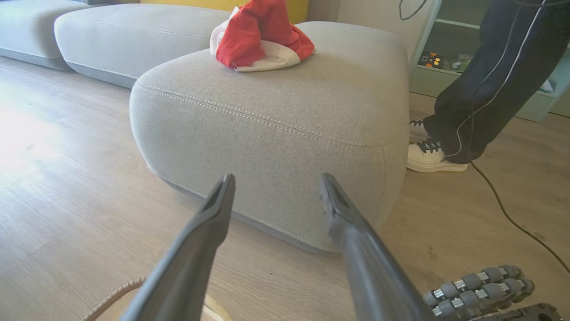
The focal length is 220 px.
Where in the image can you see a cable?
(508, 217)

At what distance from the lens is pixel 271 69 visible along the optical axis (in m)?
0.43

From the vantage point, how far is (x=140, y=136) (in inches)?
18.90

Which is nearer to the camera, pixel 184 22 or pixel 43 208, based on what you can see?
pixel 43 208

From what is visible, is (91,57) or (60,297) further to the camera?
(91,57)

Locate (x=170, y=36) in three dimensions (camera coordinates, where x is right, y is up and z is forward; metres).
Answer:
(-0.429, 0.443, 0.820)

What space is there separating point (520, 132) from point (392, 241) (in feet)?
3.89

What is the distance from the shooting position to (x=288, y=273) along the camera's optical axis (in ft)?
1.62

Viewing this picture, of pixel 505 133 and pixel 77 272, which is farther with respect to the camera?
pixel 505 133

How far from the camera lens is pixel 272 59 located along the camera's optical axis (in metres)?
0.42

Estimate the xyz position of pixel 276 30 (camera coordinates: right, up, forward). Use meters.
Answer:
(-0.013, 0.227, 0.405)

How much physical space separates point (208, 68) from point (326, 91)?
0.24m

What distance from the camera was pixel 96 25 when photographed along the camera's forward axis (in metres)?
0.93

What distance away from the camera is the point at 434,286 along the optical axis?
492mm

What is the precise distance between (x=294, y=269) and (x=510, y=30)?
0.81 m

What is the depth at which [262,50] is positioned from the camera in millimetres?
412

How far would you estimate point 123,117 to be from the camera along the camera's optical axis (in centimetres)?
93.3

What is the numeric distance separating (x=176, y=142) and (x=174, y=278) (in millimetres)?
421
